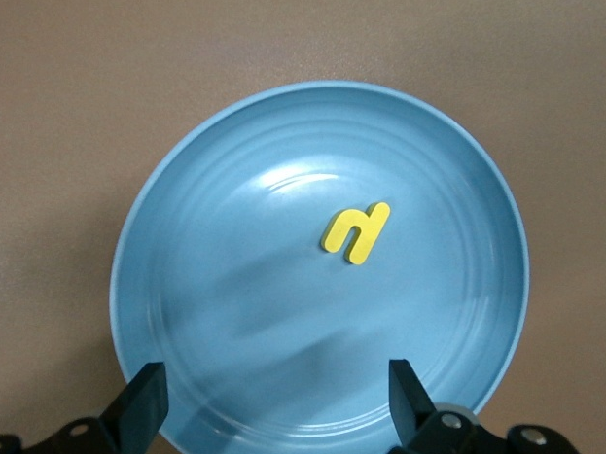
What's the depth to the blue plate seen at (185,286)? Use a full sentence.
From the lens, the blue plate seen at (185,286) is about 0.179m away.

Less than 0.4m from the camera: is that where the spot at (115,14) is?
yes

